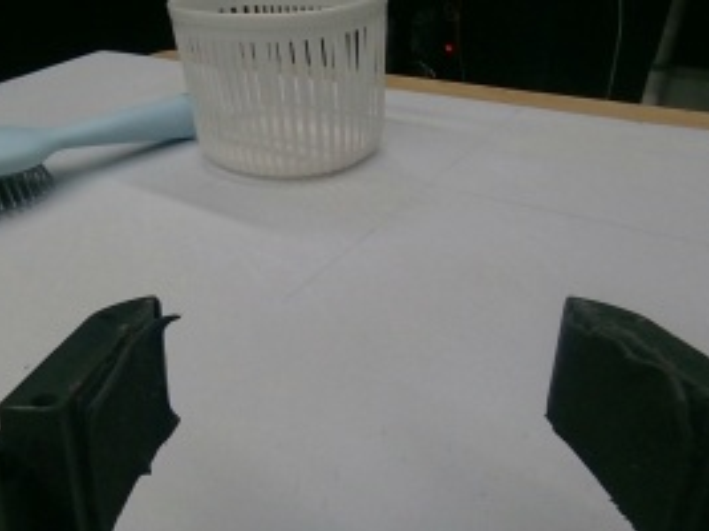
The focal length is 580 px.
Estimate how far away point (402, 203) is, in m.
0.32
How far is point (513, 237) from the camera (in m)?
0.28
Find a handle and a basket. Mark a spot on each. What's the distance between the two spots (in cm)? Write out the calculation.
Handle: pixel (157, 120), depth ≈ 39.8 cm
Basket: pixel (280, 59), depth ≈ 30.2 cm
Gap in the image plane ≈ 9.0 cm
Depth gap = 39.8 − 30.2 = 9.6 cm
Distance = √(gap in the image plane² + depth gap²) = √(9.0² + 9.6²) = 13.2 cm
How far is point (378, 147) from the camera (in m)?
0.38
